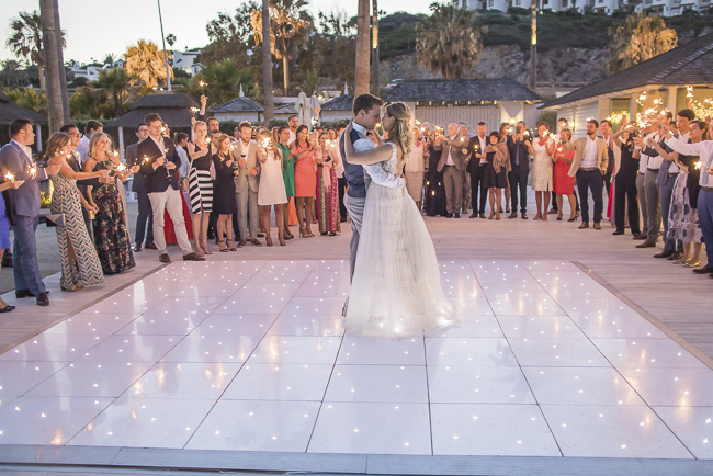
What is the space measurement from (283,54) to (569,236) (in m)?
41.7

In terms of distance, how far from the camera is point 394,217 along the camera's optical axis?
5256mm

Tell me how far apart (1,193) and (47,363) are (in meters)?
2.34

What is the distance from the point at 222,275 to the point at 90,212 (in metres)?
1.64

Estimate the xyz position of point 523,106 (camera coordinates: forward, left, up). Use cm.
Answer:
(2894, -752, 589)

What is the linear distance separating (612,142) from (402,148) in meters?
7.07

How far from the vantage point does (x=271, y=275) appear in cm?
756

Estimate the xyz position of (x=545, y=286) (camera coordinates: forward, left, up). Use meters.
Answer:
(6.84, -2.00, -0.52)

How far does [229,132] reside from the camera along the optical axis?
35.0 metres

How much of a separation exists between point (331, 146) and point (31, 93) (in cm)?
2483

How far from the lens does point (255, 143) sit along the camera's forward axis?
30.8 feet

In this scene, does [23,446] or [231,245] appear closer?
[23,446]

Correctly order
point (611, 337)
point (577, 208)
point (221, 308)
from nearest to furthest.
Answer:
point (611, 337)
point (221, 308)
point (577, 208)

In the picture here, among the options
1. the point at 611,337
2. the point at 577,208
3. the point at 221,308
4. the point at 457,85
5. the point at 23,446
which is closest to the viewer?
the point at 23,446

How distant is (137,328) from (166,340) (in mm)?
497

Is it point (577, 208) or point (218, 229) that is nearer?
point (218, 229)

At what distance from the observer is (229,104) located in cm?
3124

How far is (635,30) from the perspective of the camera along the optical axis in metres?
38.7

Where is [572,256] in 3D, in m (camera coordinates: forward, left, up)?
(8.71, -2.91, -0.24)

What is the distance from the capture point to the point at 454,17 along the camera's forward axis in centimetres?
3741

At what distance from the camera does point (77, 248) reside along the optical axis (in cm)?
690

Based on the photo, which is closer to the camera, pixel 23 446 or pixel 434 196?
pixel 23 446

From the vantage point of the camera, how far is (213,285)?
280 inches
